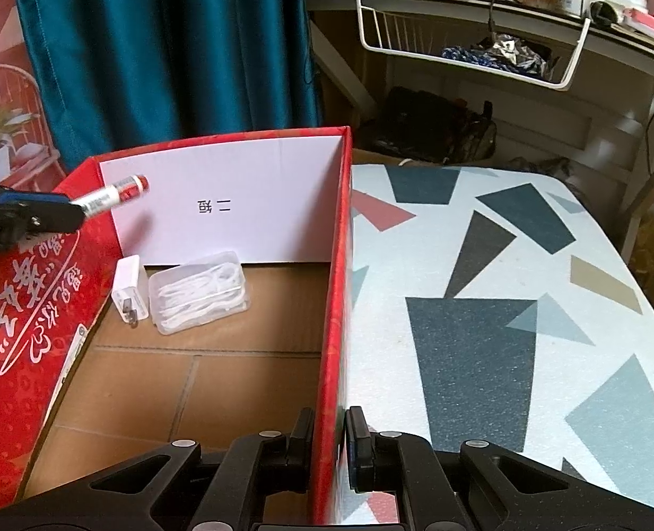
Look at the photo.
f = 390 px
Of the charger at (x=129, y=292) and the red box at (x=57, y=292), the one sitting further away is the charger.
Along the camera's viewing axis, the surface at (x=573, y=221) is 418 millimeters out.
In camera coordinates, the surface at (x=312, y=53) has a depth of 626 millimeters.
The depth of the surface at (x=304, y=226) is 320 millimeters.
The difference in camera distance, the surface at (x=220, y=215) minus the surface at (x=255, y=479), is 251 millimeters.
